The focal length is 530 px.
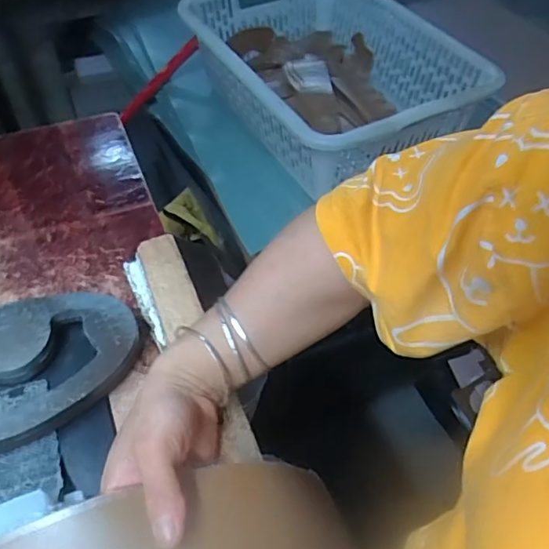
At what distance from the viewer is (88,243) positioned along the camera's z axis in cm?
49.1

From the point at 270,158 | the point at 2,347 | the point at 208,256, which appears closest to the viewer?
the point at 2,347

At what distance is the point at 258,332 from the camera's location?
13.56 inches

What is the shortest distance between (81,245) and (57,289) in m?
0.05

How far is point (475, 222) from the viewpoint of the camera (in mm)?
270

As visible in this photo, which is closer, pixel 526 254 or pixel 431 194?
pixel 526 254

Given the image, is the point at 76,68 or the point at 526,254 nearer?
the point at 526,254

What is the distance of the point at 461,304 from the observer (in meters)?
0.30

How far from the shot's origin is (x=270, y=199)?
35.90 inches

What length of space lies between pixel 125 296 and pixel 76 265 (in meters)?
0.06

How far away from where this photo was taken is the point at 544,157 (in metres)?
0.24

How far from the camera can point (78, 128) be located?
0.60m

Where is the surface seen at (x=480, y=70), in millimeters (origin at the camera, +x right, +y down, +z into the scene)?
(327, -322, 868)

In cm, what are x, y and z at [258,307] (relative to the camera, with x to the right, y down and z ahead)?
(-1.1, 2.2, 34.6)

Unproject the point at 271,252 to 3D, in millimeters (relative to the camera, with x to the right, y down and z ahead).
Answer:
(-2, -14, 355)

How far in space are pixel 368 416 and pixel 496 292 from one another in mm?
1066

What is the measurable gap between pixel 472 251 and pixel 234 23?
37.91 inches

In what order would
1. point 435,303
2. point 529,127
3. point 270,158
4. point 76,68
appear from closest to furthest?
point 529,127
point 435,303
point 270,158
point 76,68

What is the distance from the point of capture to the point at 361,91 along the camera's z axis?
1044mm

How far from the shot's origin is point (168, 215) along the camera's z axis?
3.838 feet

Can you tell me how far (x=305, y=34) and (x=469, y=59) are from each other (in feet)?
1.42

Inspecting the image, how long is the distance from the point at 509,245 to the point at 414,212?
6.4 cm

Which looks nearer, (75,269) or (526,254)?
(526,254)
